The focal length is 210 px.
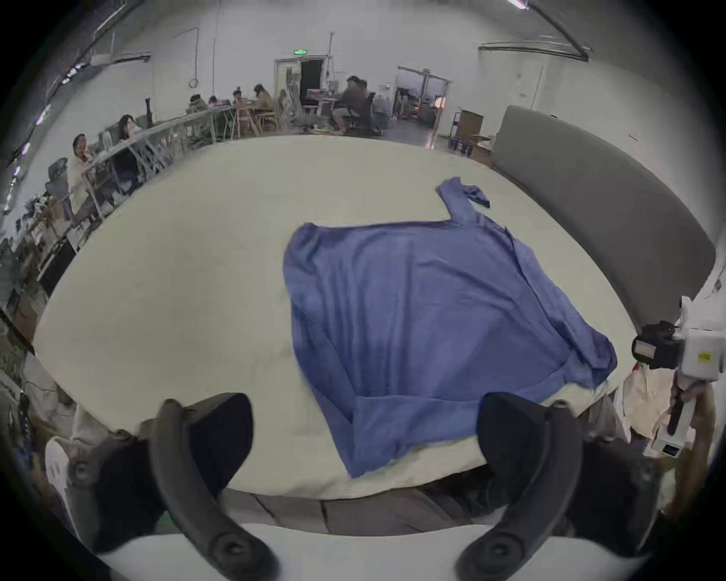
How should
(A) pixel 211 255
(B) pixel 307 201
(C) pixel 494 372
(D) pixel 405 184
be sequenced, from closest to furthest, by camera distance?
(C) pixel 494 372, (A) pixel 211 255, (B) pixel 307 201, (D) pixel 405 184

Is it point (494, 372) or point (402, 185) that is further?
point (402, 185)

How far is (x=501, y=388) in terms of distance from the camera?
0.235 meters

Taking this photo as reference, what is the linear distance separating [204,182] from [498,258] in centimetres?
91.8

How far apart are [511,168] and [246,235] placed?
4.835 feet

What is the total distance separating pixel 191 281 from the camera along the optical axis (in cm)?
28.6

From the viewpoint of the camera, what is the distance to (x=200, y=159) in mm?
774

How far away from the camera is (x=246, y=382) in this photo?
0.685 feet

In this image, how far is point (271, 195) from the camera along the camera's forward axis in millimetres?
491

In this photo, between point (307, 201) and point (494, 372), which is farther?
point (307, 201)

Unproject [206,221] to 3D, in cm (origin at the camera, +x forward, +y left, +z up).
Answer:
(39.8, 36.4, 16.1)

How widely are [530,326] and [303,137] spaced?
1394 mm

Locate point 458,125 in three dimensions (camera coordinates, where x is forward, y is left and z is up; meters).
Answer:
(3.955, -2.341, 4.094)

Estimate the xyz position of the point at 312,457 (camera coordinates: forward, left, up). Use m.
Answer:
(0.171, 0.051, -0.166)

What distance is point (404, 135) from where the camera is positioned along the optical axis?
4.561 m

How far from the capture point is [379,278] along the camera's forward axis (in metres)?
0.331

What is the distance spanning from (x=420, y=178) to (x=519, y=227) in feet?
1.283

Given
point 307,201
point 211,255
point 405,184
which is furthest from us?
point 405,184

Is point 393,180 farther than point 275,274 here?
Yes

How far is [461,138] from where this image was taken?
4154mm

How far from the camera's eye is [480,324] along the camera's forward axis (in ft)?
0.963

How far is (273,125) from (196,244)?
5.634m

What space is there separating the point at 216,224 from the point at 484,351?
0.563m
